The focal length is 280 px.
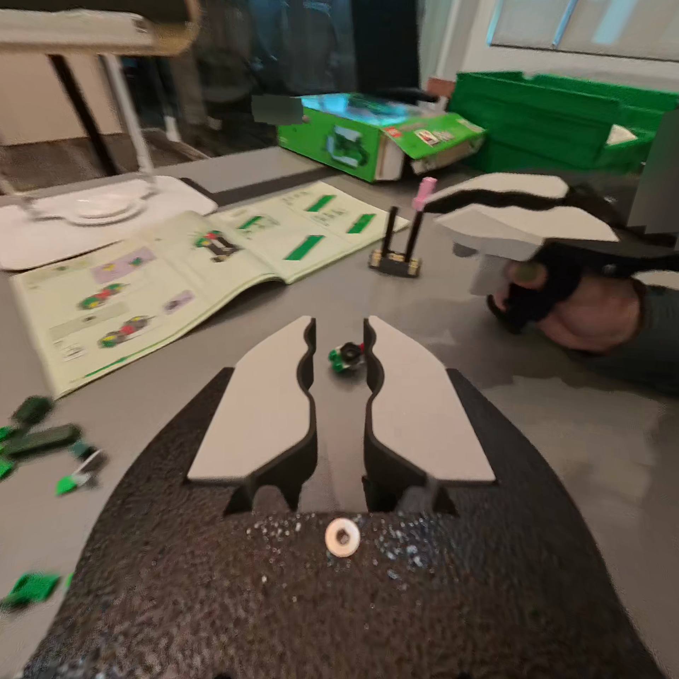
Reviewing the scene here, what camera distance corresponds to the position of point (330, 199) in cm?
42.1

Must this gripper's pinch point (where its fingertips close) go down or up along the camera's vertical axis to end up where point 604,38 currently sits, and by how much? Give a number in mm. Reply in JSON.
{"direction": "up", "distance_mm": 2768}

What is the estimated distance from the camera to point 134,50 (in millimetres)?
285

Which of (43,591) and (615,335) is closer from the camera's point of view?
(43,591)

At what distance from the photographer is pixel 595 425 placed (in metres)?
0.20

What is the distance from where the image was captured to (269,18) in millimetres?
2717

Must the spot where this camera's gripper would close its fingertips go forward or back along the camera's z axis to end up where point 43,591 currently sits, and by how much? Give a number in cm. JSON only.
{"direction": "back", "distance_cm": 1.9}

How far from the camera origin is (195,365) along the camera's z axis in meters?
0.21

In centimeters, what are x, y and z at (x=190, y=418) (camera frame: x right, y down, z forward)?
(-4.0, 2.1, 7.7)

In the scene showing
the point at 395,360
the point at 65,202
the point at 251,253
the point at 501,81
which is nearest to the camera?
the point at 395,360

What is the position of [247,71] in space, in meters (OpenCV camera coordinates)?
(-0.791, -2.288, 2.437)

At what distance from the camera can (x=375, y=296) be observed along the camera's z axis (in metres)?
0.28

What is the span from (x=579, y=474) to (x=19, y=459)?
0.33 meters

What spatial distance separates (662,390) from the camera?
0.22 meters

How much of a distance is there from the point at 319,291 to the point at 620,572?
0.876ft

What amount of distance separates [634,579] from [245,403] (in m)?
0.21

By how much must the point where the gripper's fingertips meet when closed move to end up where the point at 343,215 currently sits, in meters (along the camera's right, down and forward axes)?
(0.005, -0.159, 0.242)

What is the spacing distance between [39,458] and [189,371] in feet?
0.29

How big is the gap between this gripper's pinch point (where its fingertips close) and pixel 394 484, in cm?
8.7

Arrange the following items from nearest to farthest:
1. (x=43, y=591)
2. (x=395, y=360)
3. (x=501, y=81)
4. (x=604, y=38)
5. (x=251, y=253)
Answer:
(x=395, y=360)
(x=43, y=591)
(x=251, y=253)
(x=501, y=81)
(x=604, y=38)

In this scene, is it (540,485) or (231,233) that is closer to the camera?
(540,485)

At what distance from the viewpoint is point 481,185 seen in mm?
172

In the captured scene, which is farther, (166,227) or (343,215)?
(343,215)

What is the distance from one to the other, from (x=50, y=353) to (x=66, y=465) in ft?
0.33

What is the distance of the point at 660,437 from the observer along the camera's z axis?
7.64 inches

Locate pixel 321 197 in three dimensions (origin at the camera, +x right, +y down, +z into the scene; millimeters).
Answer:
(-27, -212, 425)
